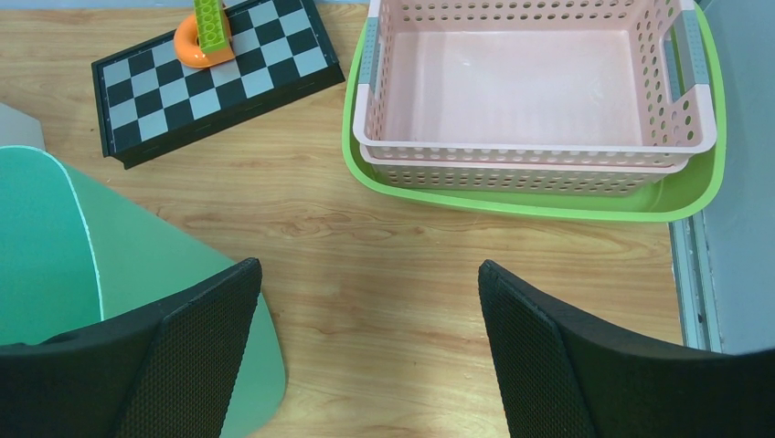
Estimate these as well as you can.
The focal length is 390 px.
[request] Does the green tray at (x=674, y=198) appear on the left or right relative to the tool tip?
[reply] Right
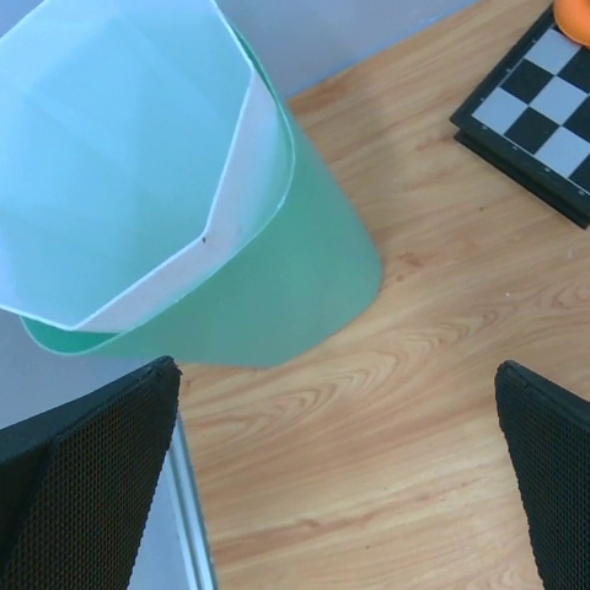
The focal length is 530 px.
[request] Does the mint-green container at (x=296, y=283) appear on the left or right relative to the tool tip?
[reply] Left
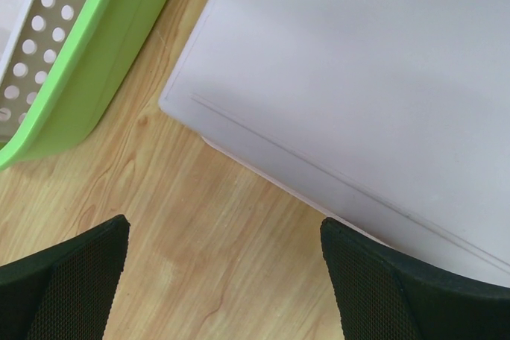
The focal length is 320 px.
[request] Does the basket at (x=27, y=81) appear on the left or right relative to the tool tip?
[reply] Left
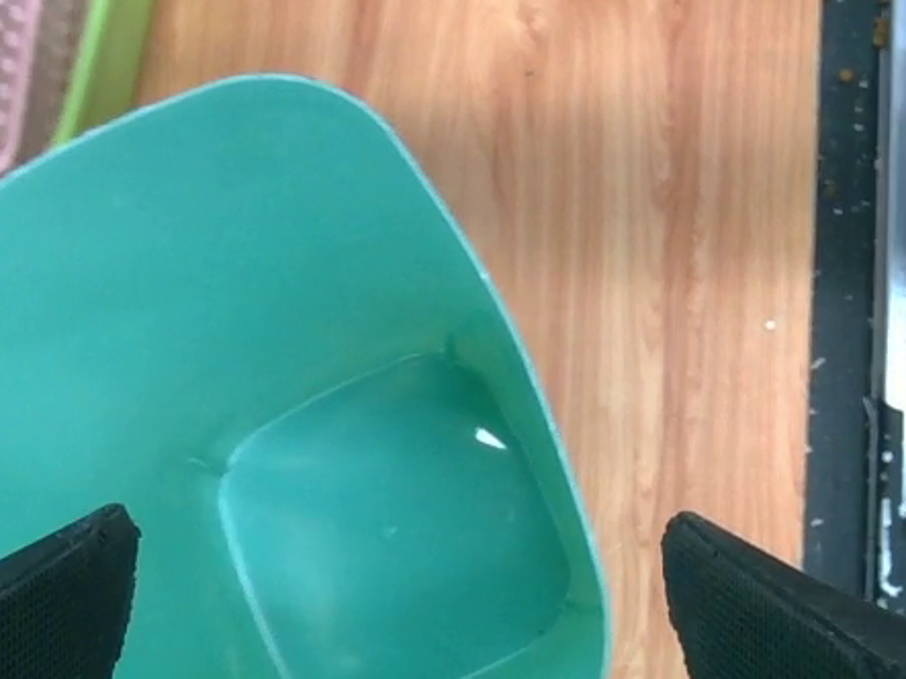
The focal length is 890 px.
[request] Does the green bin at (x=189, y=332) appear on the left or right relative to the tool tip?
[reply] Left
